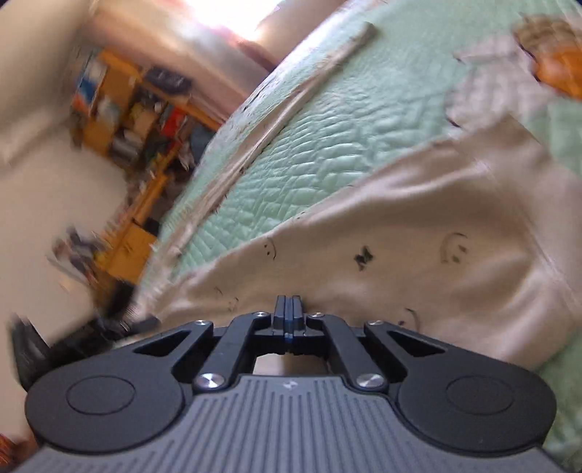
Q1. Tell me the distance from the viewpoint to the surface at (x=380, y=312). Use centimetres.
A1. Somewhere near 11 centimetres.

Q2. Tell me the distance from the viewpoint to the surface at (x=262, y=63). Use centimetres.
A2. Somewhere near 197 centimetres.

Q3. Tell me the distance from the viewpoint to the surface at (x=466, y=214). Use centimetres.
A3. Somewhere near 9 centimetres.

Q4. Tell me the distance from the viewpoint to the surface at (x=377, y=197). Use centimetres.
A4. Somewhere near 13 centimetres.

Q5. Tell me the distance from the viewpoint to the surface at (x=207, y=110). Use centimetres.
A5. Somewhere near 217 centimetres.

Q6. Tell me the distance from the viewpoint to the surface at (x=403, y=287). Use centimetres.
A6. Somewhere near 11 centimetres.

